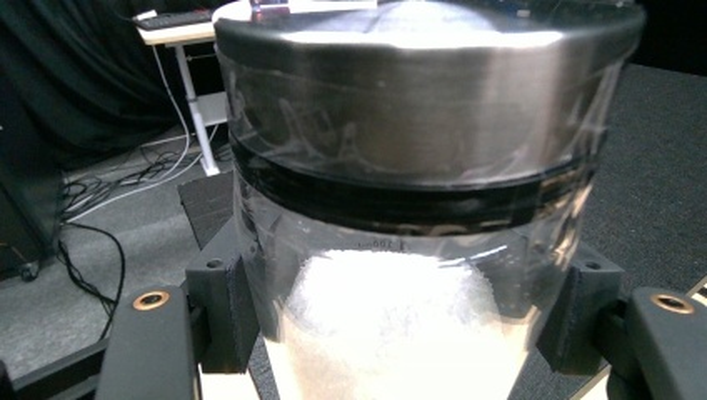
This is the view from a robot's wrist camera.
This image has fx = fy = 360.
Input: Measure point (117,85) to point (19,274), straight line. In centimeters, please. Just the number.
Output: 84
Input: Measure point (9,244) to point (117,45), straight line. In centimeters, please. Just the number.
Output: 89
Input: Measure point (57,232) to point (110,237), straight line. In centimeters, please. Just the number.
Output: 21
Input: which is deeper point (57,232) or point (117,85)
Output: point (117,85)
Input: depth from camera for point (94,174)
In centimeters, please. Just the number.
Output: 177
Input: 300 cm — is point (9,244) closer than that to the camera? Yes or no?
Output: Yes
